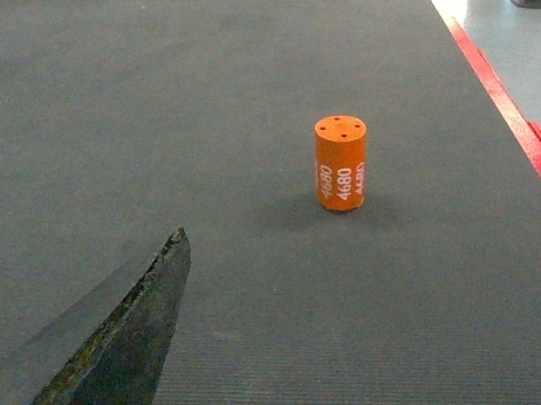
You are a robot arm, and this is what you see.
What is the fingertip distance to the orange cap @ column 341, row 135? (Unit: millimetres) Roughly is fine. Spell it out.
three hundred millimetres
